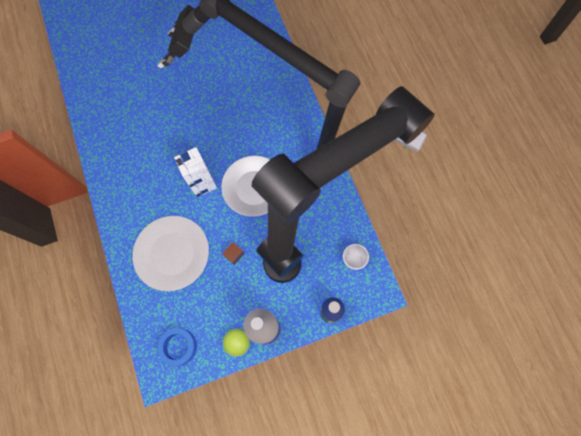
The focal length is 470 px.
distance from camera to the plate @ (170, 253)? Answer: 1.51 m
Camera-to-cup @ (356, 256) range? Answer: 1.49 m
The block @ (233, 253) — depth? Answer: 1.46 m
